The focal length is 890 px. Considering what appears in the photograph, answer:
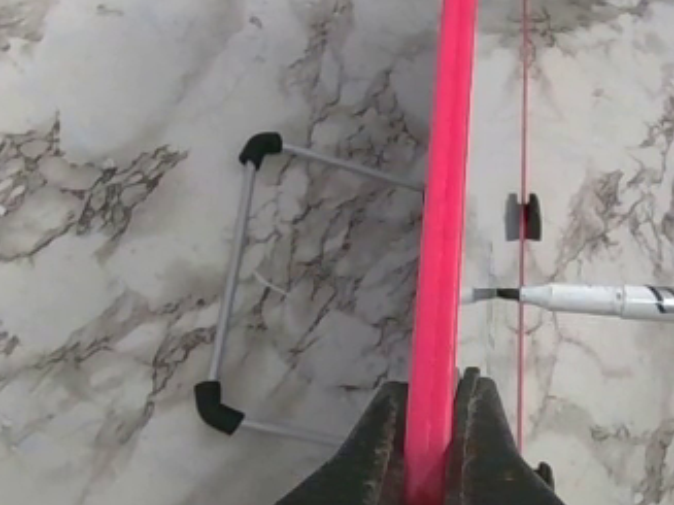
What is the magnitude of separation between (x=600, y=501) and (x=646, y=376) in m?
0.096

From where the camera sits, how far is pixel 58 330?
37.5 centimetres

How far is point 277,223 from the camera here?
1.464 feet

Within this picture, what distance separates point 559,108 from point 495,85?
56 mm

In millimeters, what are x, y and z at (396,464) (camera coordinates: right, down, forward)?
(7, 26, 108)

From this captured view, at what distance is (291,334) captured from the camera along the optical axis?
421mm

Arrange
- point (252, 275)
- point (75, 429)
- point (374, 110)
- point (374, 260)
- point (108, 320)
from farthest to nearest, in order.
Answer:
point (374, 110), point (374, 260), point (252, 275), point (108, 320), point (75, 429)

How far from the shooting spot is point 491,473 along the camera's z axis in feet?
0.331

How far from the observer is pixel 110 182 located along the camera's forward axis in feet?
1.371

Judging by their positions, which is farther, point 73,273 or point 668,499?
point 668,499

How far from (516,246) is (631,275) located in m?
0.095

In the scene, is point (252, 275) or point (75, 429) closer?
point (75, 429)

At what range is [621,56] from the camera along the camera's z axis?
667 millimetres

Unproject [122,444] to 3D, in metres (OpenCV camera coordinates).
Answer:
(-0.082, 0.076, 0.364)

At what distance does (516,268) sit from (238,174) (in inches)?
6.57

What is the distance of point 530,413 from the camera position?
1.523 ft

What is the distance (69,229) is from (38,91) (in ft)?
0.228

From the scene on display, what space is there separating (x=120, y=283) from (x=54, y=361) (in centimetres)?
4.5

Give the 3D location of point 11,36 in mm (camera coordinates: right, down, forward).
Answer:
(-144, -97, 432)

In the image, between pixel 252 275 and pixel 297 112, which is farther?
pixel 297 112

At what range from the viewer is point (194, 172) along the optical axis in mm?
440

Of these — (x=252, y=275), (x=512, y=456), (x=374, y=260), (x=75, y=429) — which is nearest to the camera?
(x=512, y=456)

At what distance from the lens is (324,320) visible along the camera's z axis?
432 millimetres
